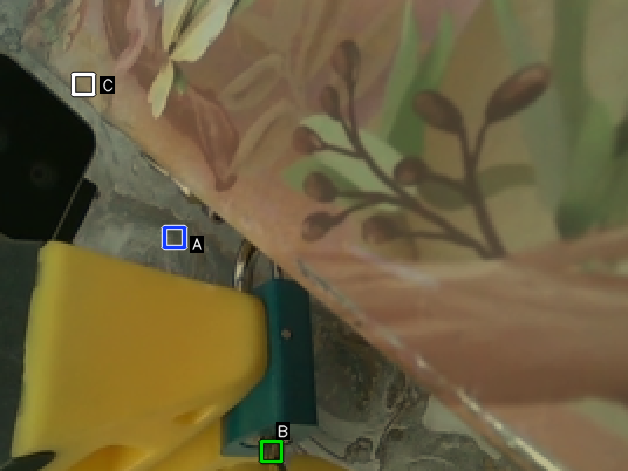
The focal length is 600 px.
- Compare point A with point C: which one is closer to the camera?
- point C
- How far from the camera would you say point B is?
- 0.090 m
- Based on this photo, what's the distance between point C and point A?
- 0.135 m
